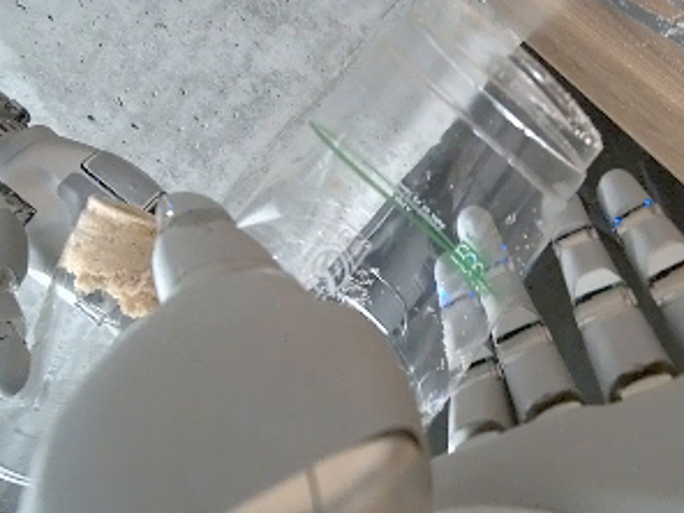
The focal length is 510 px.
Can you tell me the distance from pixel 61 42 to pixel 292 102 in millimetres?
320

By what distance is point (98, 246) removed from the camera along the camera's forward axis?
0.956 feet

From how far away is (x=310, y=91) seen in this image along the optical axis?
37.40 inches

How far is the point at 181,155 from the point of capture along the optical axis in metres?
0.99

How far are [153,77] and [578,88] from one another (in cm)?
65.6

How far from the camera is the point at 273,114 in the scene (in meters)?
0.96

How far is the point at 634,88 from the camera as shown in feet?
1.48

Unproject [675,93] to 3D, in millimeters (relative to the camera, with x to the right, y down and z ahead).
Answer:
(259, -119, 357)

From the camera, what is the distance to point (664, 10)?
0.29 meters

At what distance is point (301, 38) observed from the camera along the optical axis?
900mm

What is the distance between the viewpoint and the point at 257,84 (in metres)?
0.94

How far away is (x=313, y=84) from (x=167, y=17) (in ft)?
0.73

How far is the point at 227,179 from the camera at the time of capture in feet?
3.36

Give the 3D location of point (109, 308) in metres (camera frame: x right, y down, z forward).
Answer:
(-0.111, 0.025, 0.296)

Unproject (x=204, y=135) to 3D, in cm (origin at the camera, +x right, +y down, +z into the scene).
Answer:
(-21.8, -18.8, 97.5)
